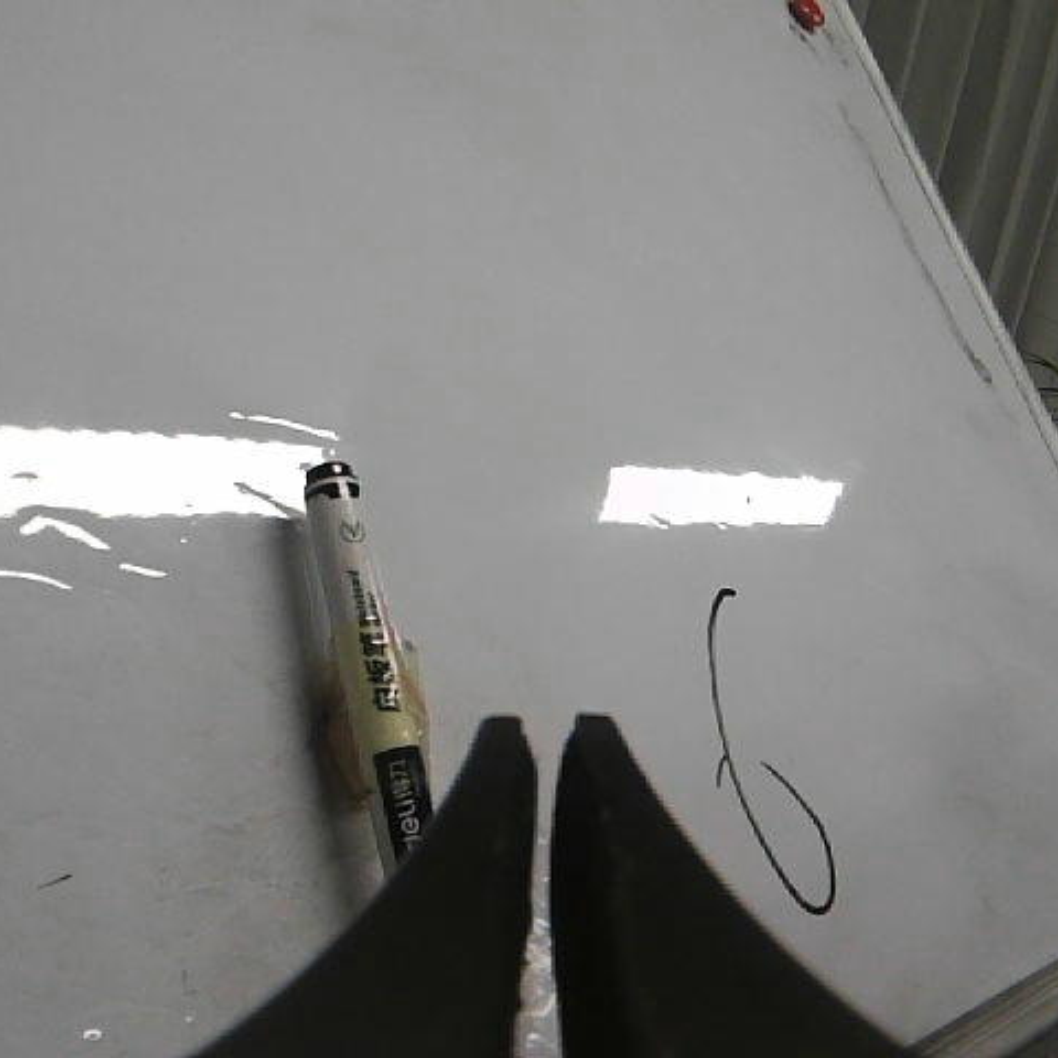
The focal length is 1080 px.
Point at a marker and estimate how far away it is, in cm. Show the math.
Location: (371, 666)
Endpoints: (337, 671), (404, 656)
Size in the image = sqrt((404 - 337)^2 + (671 - 656)^2) = 69 px
Actual size: about 1.7 cm
Distance = focal length * actual size / size in the image = 1080 * 1.7 / 69 = 26.6 cm
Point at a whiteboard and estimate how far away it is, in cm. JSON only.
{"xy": [611, 281], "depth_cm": 45.7}
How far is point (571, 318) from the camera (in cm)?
42.7
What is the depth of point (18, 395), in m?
0.27
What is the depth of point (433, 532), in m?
0.33
